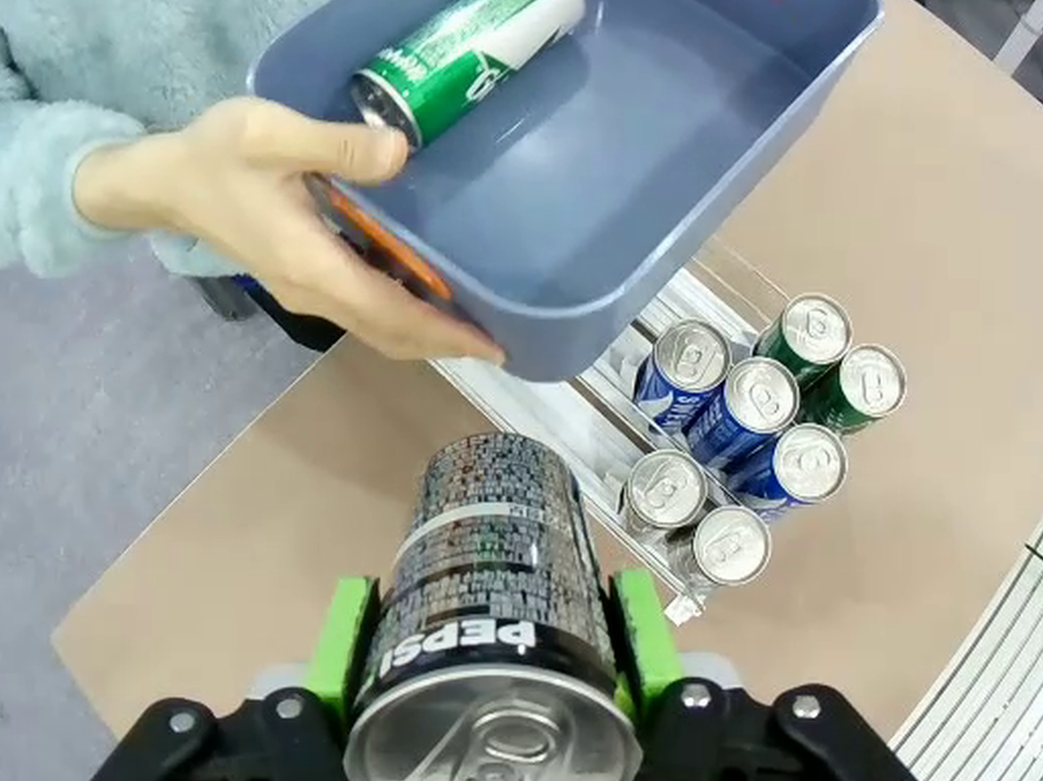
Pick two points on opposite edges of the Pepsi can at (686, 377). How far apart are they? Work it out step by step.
Physical size: about 4.7 cm
Edge pixels: (654, 351), (709, 396)
Size in pixels = sqrt((709 - 654)^2 + (396 - 351)^2) = 71 px
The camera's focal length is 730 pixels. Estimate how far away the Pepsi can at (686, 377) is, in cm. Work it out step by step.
Distance = focal length * physical size / size in pixels = 730 * 4.7 / 71 = 48.3 cm
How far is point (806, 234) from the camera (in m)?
0.643
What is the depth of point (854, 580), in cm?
55.4
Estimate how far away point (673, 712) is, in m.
0.099
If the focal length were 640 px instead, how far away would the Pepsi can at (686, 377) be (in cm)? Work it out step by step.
Distance = focal length * physical size / size in pixels = 640 * 4.7 / 71 = 42.4 cm
